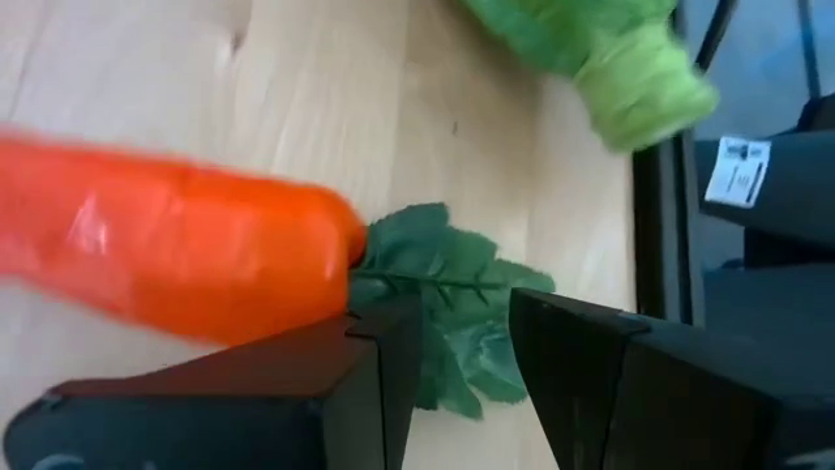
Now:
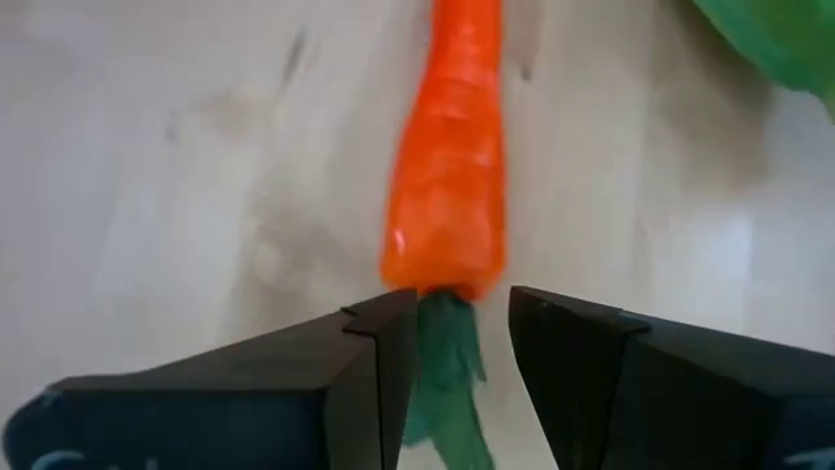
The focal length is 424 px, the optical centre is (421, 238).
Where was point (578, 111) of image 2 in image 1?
[312, 91]
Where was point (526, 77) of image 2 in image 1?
[238, 44]
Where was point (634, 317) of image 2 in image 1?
on the gripper
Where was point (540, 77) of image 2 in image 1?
[256, 49]
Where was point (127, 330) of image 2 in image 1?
out of view
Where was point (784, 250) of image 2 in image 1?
[564, 258]
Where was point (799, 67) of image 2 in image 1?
[547, 45]
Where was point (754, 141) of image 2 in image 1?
[527, 137]
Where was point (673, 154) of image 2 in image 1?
[437, 149]
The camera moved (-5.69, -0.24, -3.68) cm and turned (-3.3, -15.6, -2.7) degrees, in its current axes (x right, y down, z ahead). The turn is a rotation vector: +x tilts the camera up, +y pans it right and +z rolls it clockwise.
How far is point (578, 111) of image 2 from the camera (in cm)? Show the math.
Match in image 1: (312, 91)
Lens distortion: small
Corrected for the turn = (312, 91) rotated by (3.3, 15.6, 2.7) degrees = (436, 66)
Disparity in x = 436 - 578 = -142 px
Pixels from centre = 436 - 421 = 15 px
Depth = (focal length * move right - pixels from centre * move ahead) / disparity = (424 * (-5.69) - 15 * (-3.68)) / (-142) = (-2412.56 - (-55.2)) / (-142) = -2357.36 / (-142) = 16.6 cm
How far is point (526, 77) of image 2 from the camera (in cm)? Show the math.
Match in image 1: (238, 44)
Lens distortion: small
Corrected for the turn = (238, 44) rotated by (3.3, 15.6, 2.7) degrees = (369, 23)
Disparity in x = 369 - 526 = -157 px
Pixels from centre = 369 - 421 = -52 px
Depth = (focal length * move right - pixels from centre * move ahead) / disparity = (424 * (-5.69) - (-52) * (-3.68)) / (-157) = (-2412.56 - 191.36) / (-157) = -2603.92 / (-157) = 16.6 cm
